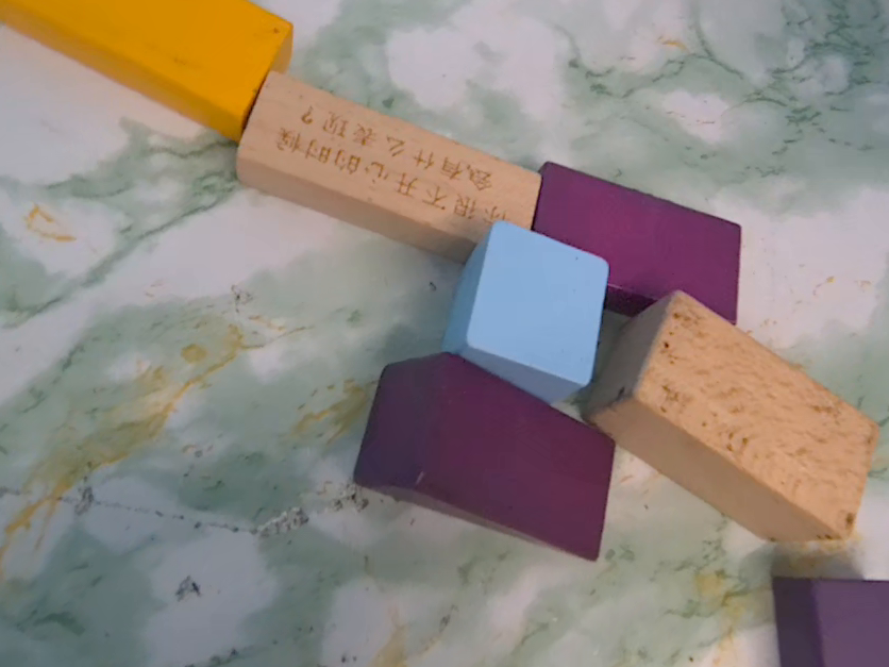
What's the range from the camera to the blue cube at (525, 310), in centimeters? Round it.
Close to 16 cm.
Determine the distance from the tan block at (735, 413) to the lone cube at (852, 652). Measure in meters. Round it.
Looks like 0.06 m.
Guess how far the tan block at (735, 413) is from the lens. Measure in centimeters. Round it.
The tan block at (735, 413) sits about 17 cm away.
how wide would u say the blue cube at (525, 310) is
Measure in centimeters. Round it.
I'd say 3 cm.
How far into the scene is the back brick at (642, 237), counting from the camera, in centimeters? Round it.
Approximately 19 cm.
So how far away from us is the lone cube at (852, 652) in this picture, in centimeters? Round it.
Roughly 17 cm.
